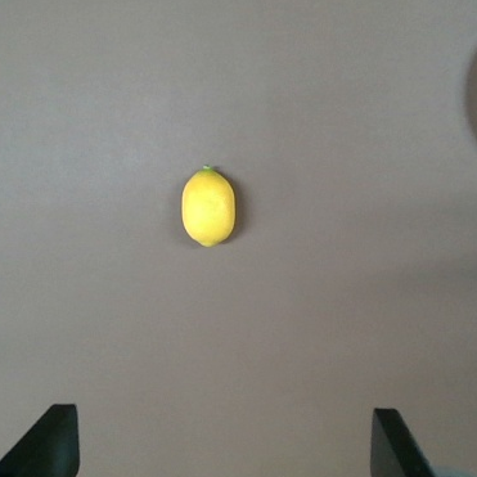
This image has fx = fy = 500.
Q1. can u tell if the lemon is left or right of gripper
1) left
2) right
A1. 1

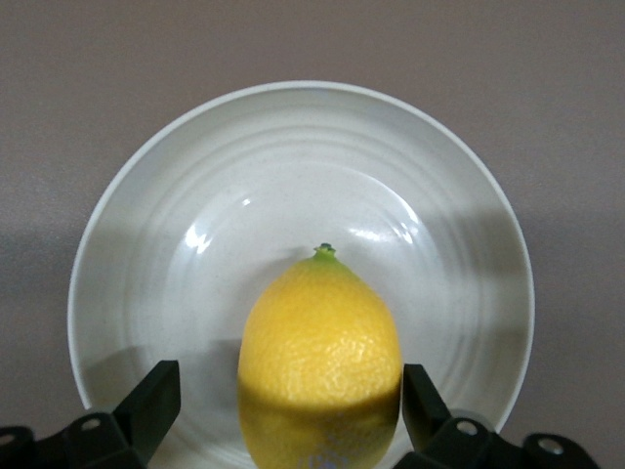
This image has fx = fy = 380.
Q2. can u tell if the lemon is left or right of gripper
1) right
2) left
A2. 1

